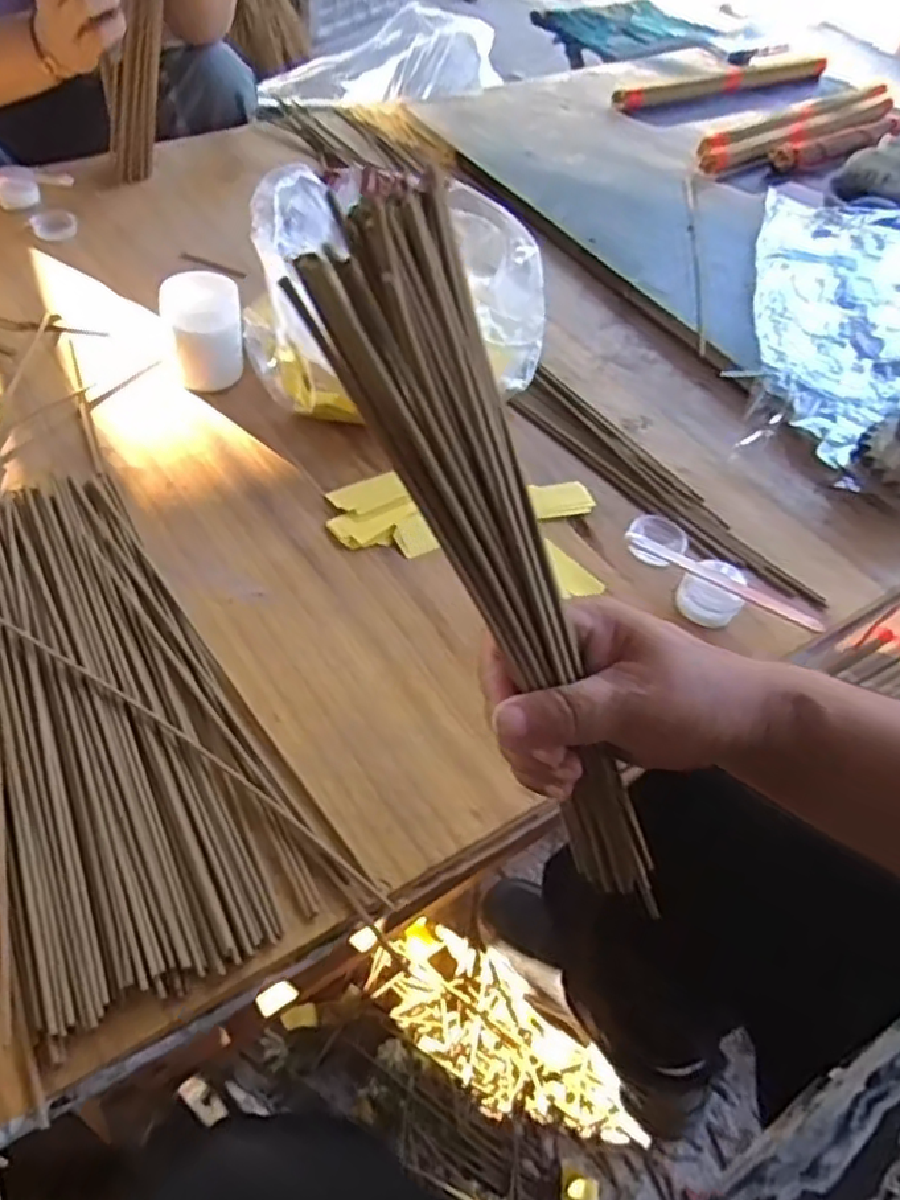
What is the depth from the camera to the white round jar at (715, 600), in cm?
50.4
